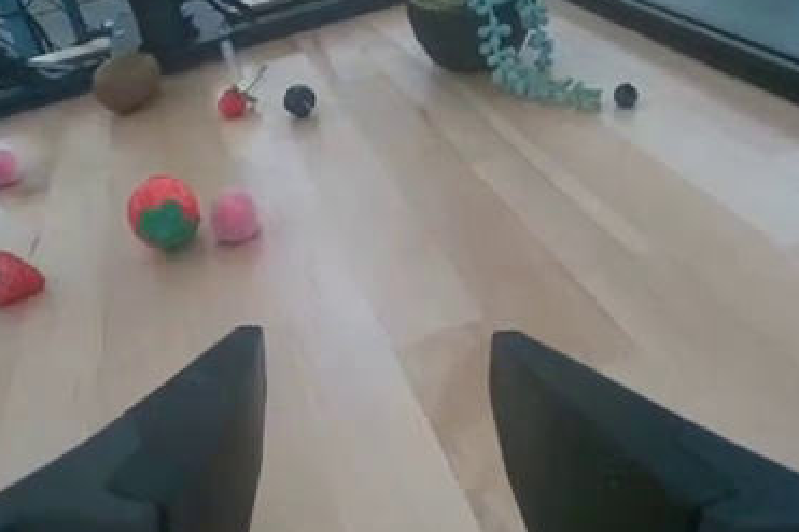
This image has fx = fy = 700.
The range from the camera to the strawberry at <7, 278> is 16 inches.
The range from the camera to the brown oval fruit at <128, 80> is 24 inches.
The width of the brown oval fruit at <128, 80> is 2 inches.
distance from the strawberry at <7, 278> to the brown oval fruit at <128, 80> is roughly 10 inches
